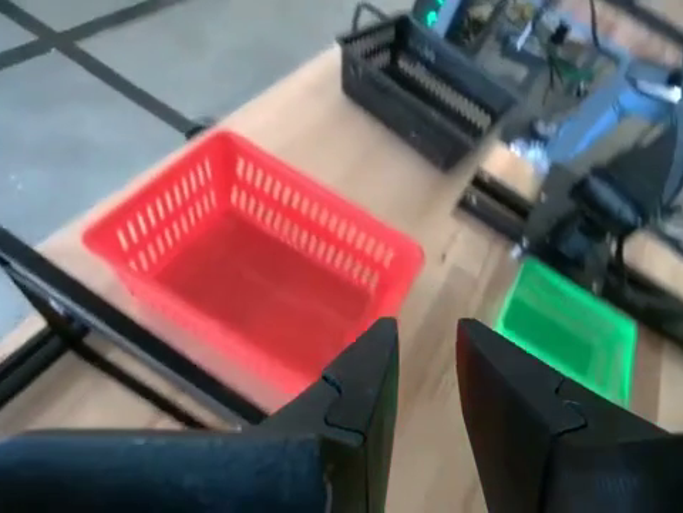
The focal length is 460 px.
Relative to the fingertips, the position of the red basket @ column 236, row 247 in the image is higher.
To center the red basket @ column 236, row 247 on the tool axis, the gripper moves 117 mm to the left and 43 mm down.
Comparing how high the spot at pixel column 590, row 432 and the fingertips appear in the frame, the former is lower.
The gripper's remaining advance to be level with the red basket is 201 mm.
